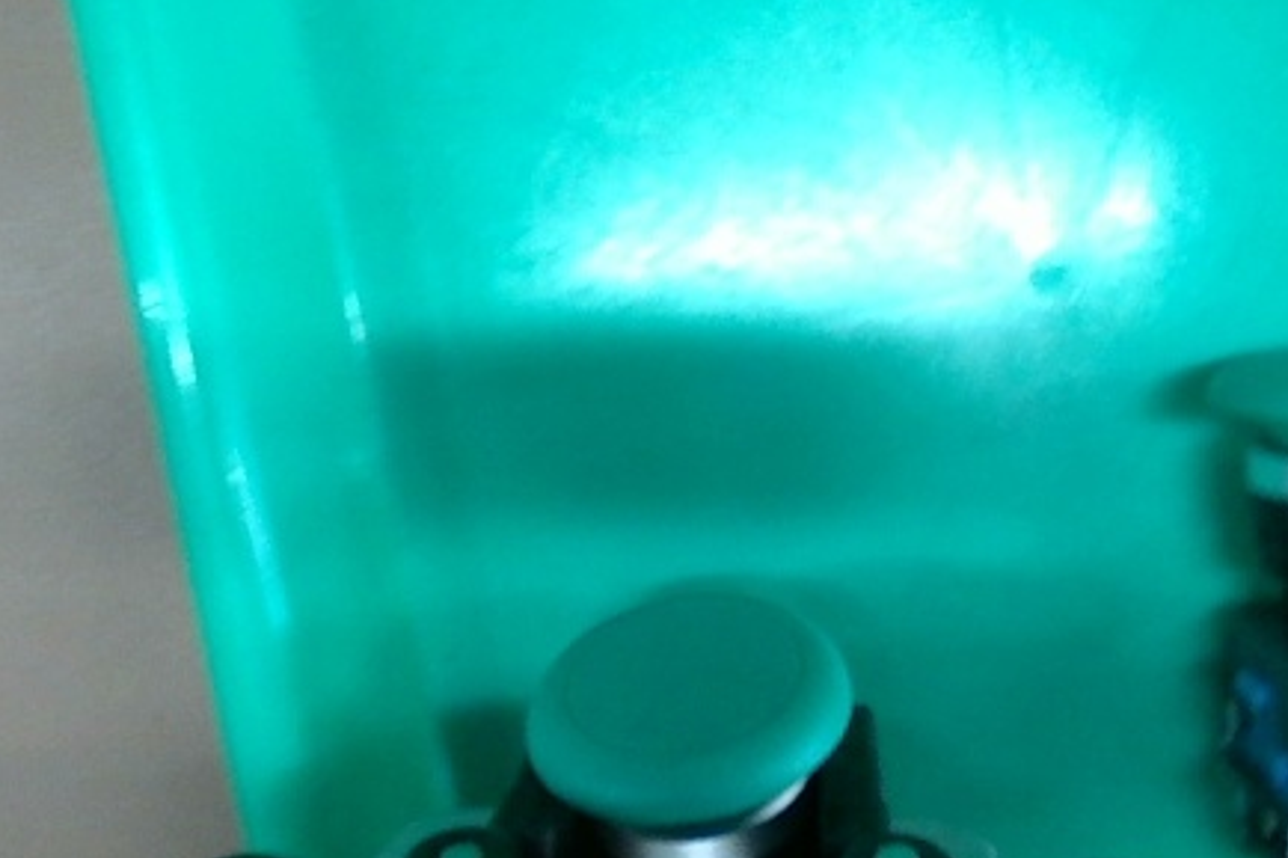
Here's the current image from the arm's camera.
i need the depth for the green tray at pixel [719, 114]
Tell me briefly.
Approximately 7.0 inches.
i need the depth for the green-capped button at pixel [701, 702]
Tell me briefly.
Approximately 5.3 inches.
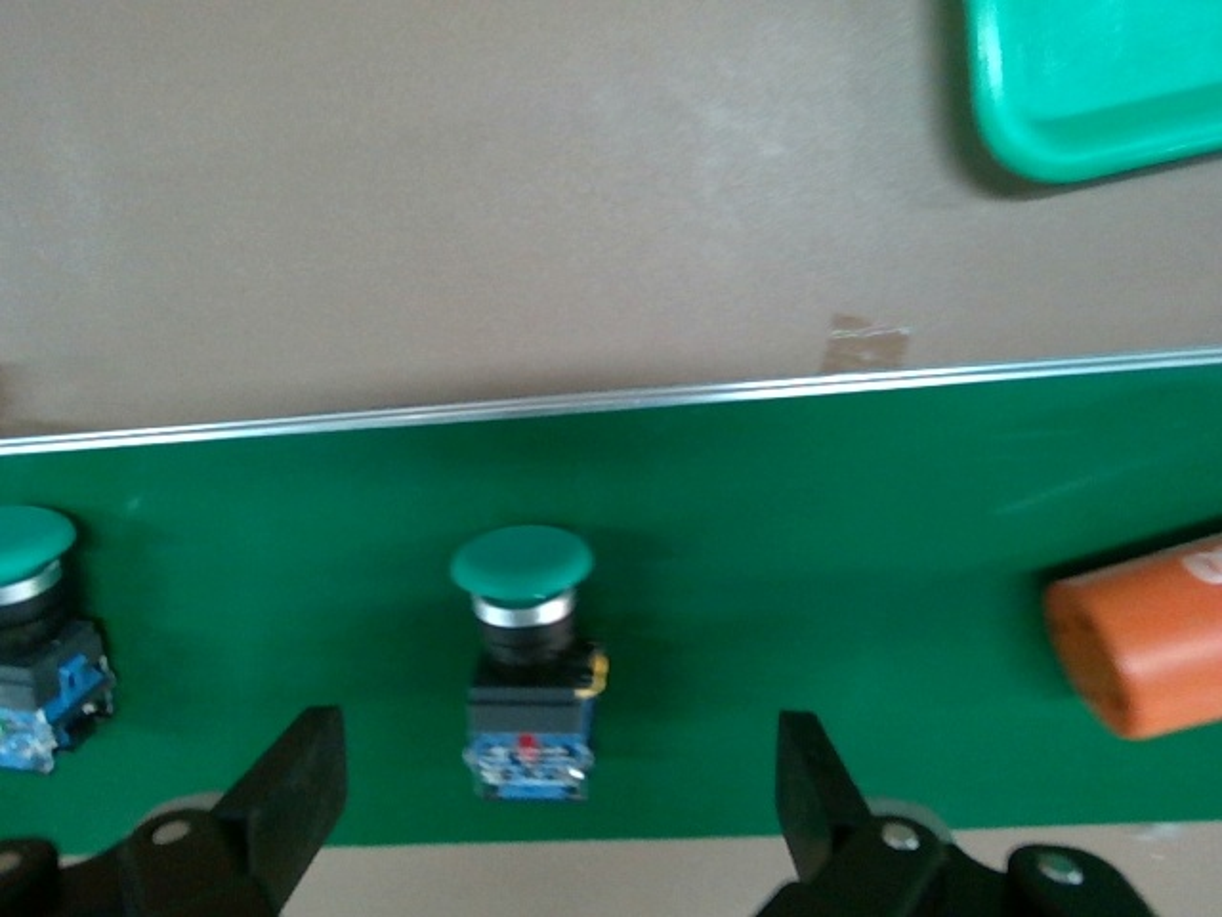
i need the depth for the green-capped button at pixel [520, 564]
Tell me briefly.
Approximately 8.3 inches.
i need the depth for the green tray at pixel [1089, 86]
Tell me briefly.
Approximately 9.7 inches.
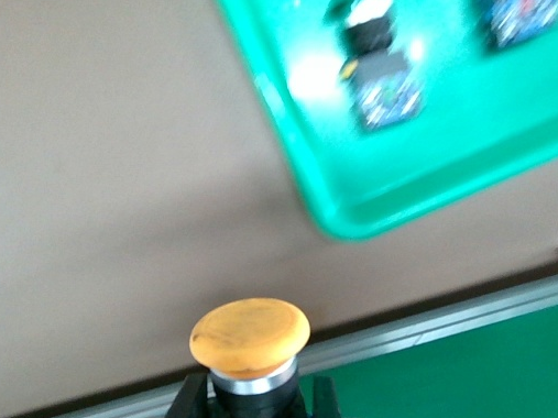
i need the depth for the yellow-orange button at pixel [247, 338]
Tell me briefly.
Approximately 5.3 inches.
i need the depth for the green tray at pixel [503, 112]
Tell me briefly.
Approximately 10.9 inches.
